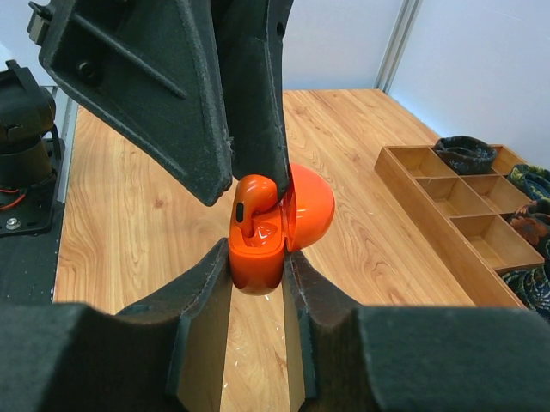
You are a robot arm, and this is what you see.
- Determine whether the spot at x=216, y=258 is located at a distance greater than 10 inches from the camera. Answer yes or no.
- No
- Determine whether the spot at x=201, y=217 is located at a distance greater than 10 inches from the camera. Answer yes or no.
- Yes
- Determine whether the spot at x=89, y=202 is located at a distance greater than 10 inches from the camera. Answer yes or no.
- Yes
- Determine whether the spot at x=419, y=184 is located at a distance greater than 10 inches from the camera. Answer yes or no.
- Yes
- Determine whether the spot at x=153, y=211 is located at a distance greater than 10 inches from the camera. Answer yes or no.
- Yes
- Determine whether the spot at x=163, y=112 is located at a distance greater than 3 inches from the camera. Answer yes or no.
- Yes
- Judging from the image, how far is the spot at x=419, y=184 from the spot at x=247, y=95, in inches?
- ~17 inches
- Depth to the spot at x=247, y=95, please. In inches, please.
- ~6 inches
